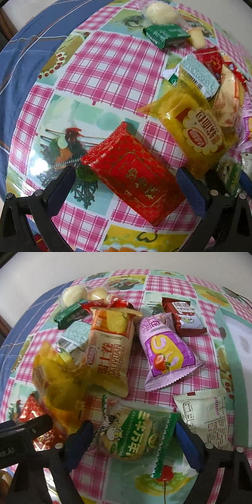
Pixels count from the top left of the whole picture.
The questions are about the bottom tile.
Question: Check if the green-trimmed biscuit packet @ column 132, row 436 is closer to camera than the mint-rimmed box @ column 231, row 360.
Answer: Yes

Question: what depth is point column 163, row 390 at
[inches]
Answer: 5.1in

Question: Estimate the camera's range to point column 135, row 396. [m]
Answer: 0.130m

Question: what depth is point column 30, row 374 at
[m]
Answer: 0.172m

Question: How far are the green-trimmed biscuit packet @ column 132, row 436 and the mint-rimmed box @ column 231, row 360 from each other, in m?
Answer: 0.165m

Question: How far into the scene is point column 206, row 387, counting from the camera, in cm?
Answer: 12.3cm

